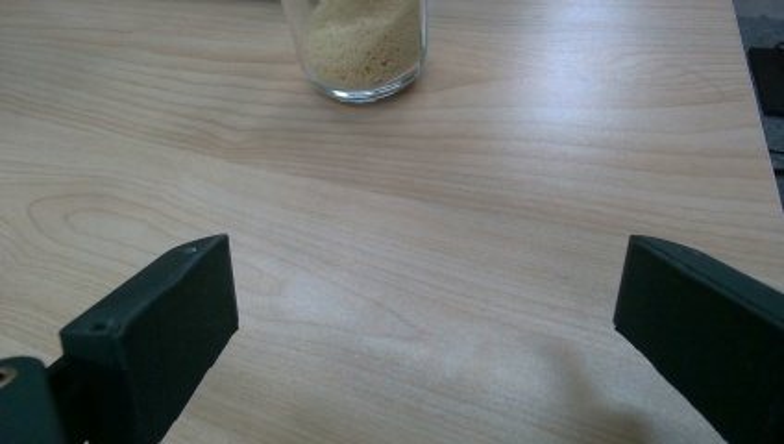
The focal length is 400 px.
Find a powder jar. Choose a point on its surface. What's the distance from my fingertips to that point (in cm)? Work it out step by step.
Where the fingertips would meet: pixel (423, 245), depth ≈ 11.2 cm
Powder jar: pixel (361, 37), depth ≈ 15.8 cm
Forward = object depth - fingertip depth = 15.8 - 11.2 = 4.6 cm
Right of the fingertips ≈ -2.1 cm
Down from the fingertips ≈ -7.9 cm
Total distance = √(forward² + right² + down²) = √(4.6² + (-2.1)² + (-7.9)²) = 9.4 cm
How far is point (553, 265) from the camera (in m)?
0.130
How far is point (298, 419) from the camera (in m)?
0.110
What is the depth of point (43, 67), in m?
0.238
